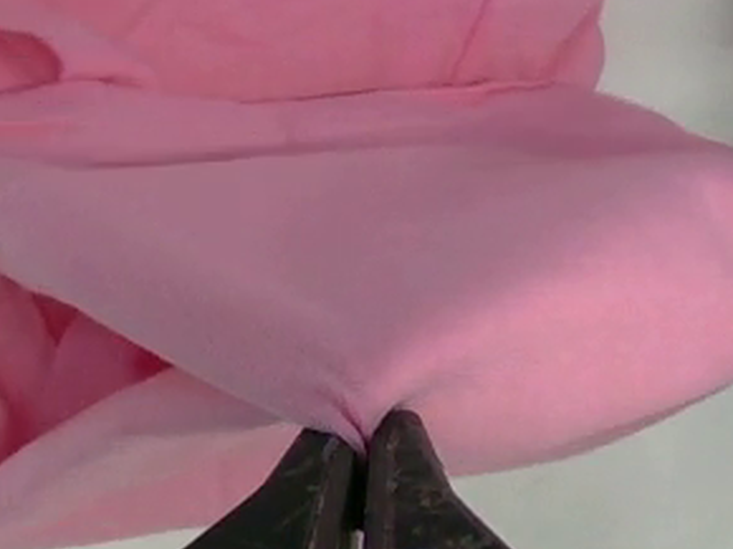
1. Guess how far pixel (286,284) is from the lens.
7 in, roughly.
2. Guess how far pixel (193,29) is from the lens.
12 in, roughly.
3. Guess how far pixel (521,259) is from the lens.
7 in, roughly.
4. Guess how far pixel (456,360) is from the lens.
6 in, roughly.
